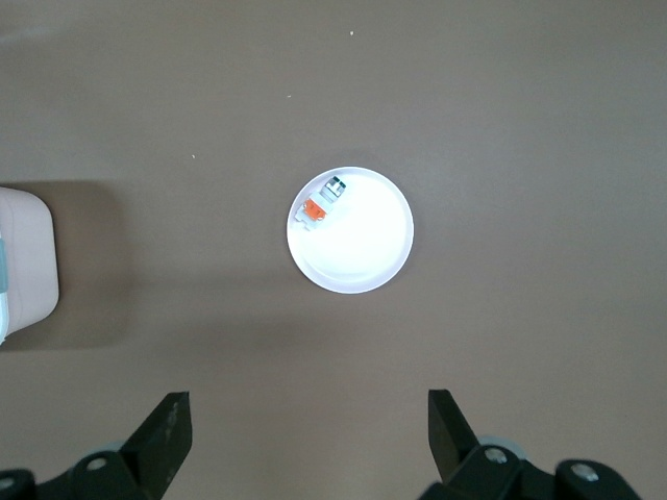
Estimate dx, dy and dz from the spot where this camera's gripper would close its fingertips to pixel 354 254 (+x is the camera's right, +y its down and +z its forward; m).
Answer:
(0.039, -0.055, 0.442)

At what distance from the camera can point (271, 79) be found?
1.935 feet

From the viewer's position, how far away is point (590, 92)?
1.923ft

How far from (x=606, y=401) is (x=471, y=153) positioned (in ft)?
1.437

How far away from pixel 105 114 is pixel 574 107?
2.277ft

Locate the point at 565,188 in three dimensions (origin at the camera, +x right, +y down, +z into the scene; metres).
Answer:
(0.342, -0.095, 0.597)

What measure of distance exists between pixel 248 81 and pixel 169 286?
1.081ft

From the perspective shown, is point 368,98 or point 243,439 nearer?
point 368,98

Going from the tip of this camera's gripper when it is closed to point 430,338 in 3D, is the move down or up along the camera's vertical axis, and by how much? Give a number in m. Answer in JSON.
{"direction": "down", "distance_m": 0.072}

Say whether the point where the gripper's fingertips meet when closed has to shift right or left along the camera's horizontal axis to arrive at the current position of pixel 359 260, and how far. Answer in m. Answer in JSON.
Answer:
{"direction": "right", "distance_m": 0.046}

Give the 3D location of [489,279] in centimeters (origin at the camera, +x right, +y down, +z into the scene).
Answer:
(23.2, 4.2, 60.9)

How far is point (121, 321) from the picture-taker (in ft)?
2.025

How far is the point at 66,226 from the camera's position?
0.607 m

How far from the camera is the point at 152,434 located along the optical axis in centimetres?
11.8

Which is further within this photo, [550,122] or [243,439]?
[243,439]

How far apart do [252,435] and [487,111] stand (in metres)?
0.609

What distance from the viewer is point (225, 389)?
2.045 feet

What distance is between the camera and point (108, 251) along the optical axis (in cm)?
61.0

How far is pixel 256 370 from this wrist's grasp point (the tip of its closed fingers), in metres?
0.486

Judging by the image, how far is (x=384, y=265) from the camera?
60.6 cm

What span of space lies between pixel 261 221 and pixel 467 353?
1.225ft

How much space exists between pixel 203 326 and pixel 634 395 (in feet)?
2.210

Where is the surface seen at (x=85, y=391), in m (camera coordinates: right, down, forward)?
(-0.391, 0.219, 0.625)

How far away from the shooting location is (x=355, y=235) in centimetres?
60.5
